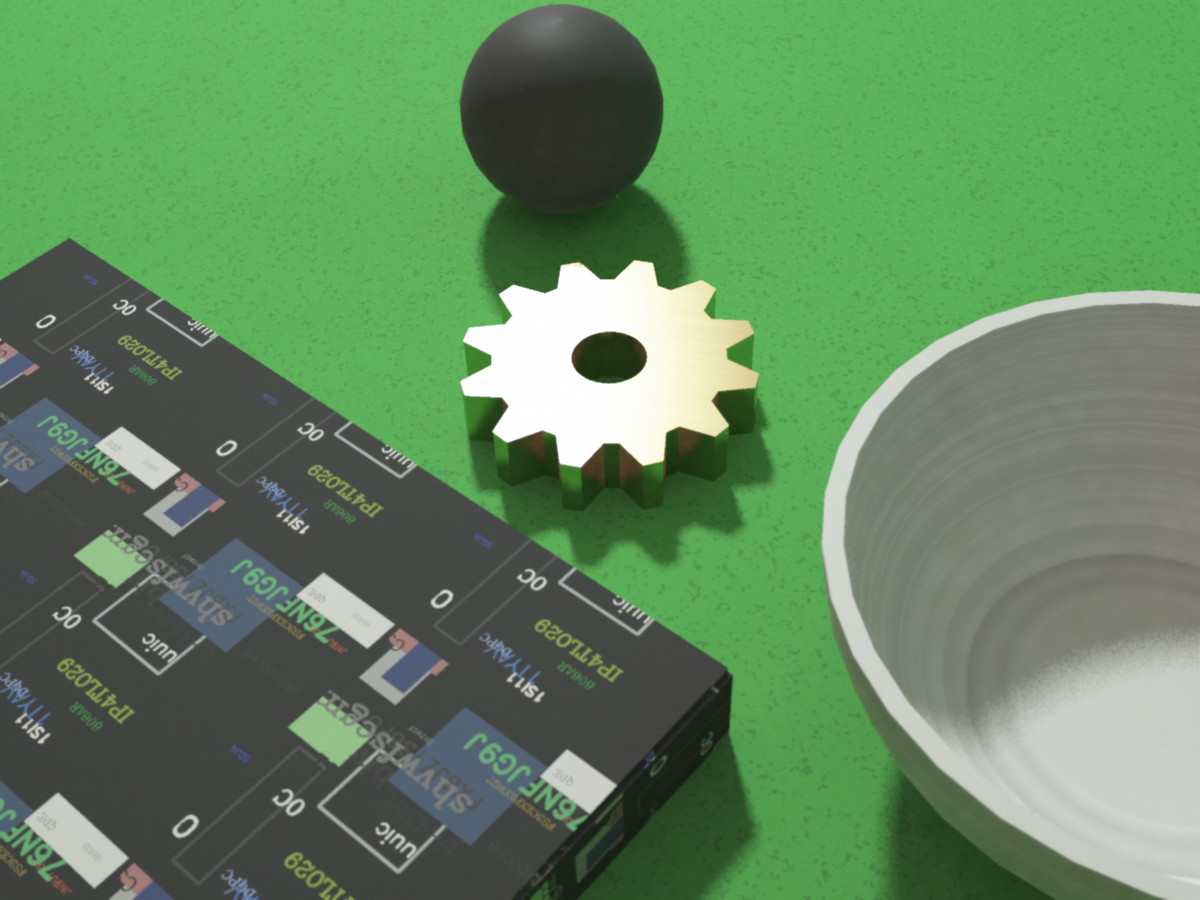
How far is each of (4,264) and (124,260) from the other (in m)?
0.026

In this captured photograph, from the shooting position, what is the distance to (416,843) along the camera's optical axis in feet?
0.718

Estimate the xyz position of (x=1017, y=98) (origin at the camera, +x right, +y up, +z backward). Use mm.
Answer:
(97, 82, -366)

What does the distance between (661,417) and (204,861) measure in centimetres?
11.1

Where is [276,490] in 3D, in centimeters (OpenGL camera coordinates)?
(-5.5, -0.7, -26.5)

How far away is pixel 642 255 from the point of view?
330 millimetres

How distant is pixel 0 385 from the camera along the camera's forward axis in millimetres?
284

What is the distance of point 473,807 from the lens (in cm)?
22.2

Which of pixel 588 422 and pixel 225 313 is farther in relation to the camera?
pixel 225 313

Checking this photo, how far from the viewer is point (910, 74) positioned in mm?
373

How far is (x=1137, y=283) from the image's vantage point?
1.052ft

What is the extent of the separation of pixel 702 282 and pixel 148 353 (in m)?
0.105

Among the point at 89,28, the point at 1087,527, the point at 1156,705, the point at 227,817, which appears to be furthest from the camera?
the point at 89,28

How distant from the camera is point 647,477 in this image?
0.276 metres

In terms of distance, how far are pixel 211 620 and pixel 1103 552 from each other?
14.8 cm

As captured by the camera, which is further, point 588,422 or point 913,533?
point 588,422

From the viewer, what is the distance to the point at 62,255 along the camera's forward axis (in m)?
0.308
